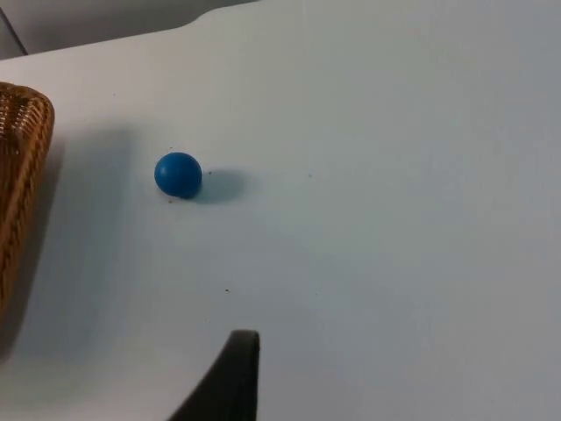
Quick check: width of the ball, in cm? Just the number. Answer: 4.3
How far away does the ball sit from the point where this was shot, in cm? Just the number. Answer: 48.0
